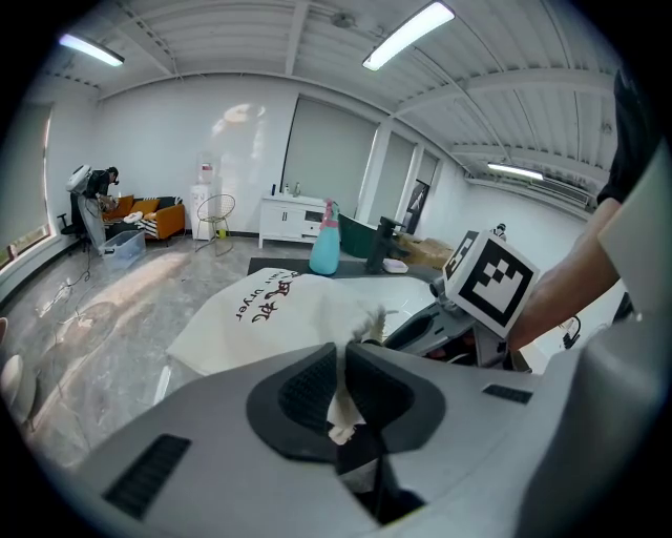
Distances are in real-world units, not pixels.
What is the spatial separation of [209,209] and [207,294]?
151.0cm

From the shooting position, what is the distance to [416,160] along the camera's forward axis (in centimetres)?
282.5

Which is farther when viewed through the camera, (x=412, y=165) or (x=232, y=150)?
(x=412, y=165)

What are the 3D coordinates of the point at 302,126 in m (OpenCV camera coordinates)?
(-0.555, -2.322, 2.053)

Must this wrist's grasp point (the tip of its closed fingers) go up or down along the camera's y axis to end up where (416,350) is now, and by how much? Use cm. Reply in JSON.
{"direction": "down", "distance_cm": 2.7}

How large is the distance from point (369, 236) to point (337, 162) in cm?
147.2

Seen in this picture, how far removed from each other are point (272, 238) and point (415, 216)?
11.647 feet

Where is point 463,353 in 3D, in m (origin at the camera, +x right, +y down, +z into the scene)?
(0.124, 0.084, 0.119)

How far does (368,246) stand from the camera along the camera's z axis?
104.79 inches

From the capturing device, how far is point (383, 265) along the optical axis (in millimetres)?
550

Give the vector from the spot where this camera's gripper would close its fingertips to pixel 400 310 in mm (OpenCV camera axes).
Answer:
(157, 57, 275)

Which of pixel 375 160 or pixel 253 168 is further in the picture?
pixel 375 160

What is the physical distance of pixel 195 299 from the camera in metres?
1.081

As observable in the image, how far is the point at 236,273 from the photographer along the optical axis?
5.133 feet

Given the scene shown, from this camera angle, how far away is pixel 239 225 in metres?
2.375

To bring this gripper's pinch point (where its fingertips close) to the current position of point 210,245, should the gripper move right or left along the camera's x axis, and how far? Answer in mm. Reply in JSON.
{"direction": "left", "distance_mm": 1855}

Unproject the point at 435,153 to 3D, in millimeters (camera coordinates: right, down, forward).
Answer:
(2262, -2625, 2819)

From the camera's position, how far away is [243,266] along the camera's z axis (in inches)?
67.39

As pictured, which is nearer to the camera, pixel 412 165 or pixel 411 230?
pixel 412 165

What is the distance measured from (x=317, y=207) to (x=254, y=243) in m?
1.145

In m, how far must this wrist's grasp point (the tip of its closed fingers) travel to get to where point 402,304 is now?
0.350

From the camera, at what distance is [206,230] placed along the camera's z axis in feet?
6.456

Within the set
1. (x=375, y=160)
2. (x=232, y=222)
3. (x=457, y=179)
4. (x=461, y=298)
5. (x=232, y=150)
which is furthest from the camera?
(x=457, y=179)

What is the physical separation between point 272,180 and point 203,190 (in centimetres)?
105.8

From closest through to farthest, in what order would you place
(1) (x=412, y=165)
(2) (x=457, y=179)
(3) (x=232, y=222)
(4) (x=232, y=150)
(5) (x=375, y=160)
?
(4) (x=232, y=150), (3) (x=232, y=222), (5) (x=375, y=160), (1) (x=412, y=165), (2) (x=457, y=179)

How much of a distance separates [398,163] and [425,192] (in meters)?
1.196

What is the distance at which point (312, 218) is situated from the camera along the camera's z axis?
7.505ft
